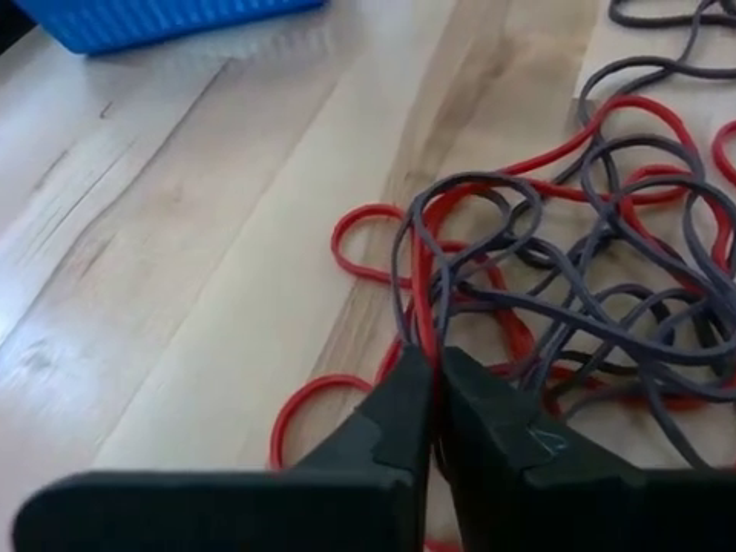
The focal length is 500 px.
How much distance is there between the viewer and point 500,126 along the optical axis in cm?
16.8

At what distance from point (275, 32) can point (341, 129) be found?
0.08 m

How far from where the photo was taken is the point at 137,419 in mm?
132

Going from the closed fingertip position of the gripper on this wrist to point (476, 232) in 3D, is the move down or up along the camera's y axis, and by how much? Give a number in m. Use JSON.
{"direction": "up", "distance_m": 0.033}

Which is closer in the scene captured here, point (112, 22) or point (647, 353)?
point (647, 353)

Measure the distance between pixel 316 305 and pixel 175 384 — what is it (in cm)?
4.3

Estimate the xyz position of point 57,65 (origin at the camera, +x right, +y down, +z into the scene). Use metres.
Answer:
(-0.146, -0.100, 0.240)

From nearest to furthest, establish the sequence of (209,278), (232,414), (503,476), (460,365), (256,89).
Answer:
(503,476), (460,365), (232,414), (209,278), (256,89)

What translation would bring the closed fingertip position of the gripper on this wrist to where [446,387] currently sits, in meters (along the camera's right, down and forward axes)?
(-0.001, 0.000, -0.021)

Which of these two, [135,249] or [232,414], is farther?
[135,249]

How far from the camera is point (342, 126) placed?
0.18 m

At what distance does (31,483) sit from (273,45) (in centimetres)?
18.3

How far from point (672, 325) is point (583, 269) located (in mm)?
25

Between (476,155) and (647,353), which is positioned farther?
(476,155)

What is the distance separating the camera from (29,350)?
15.0 centimetres

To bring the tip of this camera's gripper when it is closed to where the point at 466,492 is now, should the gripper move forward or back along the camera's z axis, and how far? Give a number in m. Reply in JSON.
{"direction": "back", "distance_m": 0.030}

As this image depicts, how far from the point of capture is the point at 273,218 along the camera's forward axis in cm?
16.2

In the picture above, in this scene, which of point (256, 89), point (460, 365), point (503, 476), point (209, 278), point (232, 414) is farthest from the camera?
point (256, 89)

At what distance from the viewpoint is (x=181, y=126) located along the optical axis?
198 mm

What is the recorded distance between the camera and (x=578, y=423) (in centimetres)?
11.1

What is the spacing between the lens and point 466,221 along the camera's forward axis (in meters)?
0.15

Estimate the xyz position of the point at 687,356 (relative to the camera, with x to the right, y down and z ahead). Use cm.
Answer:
(6.8, 1.7, 10.2)

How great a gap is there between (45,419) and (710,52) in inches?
9.55

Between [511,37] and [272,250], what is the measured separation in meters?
0.13

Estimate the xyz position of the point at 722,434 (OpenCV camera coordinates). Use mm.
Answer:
(78, 35, 104)

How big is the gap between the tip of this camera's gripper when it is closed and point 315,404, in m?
0.04

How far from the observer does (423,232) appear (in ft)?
0.45
